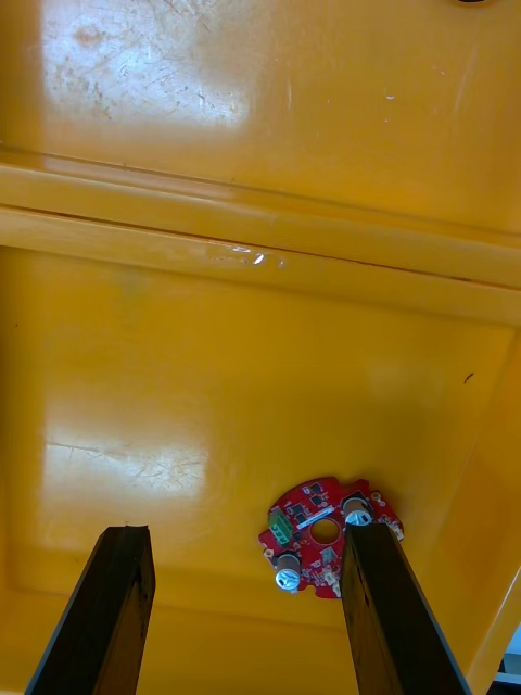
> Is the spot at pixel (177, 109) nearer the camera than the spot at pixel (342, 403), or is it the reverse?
Should be the spot at pixel (177, 109).
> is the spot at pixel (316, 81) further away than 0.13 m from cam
yes
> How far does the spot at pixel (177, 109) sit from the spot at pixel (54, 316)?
About 0.132 m.
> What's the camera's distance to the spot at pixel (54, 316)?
0.246 m.
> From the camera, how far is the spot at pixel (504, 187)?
About 0.218 m from the camera.
